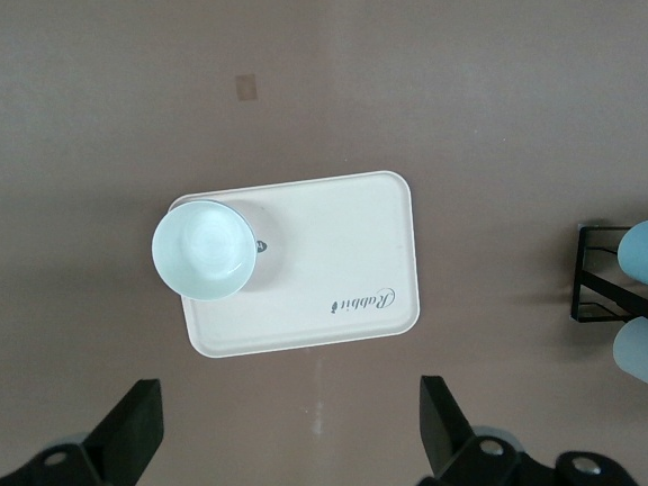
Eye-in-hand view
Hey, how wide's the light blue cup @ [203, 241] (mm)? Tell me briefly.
I'd put it at 121 mm.

